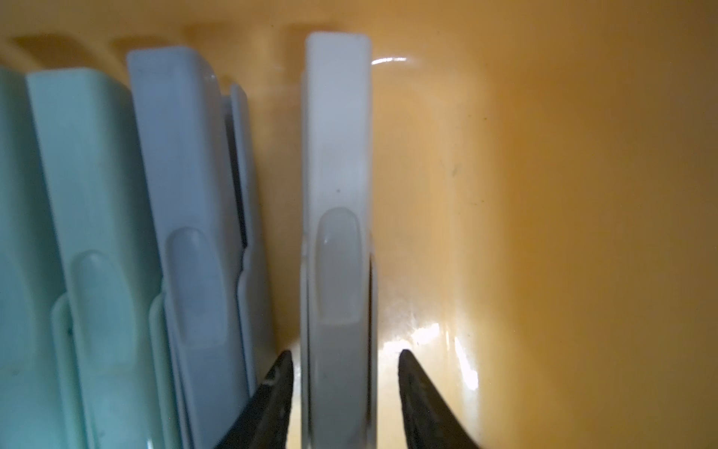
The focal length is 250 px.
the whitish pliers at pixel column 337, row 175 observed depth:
7cm
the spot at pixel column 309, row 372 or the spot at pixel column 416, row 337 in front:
the spot at pixel column 309, row 372
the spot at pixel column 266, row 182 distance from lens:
10cm
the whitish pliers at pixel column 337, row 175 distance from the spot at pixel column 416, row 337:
8cm
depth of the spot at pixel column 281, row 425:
8cm
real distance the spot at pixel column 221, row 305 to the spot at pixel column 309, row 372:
3cm
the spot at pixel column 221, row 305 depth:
7cm
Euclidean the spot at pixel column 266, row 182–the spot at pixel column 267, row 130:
2cm
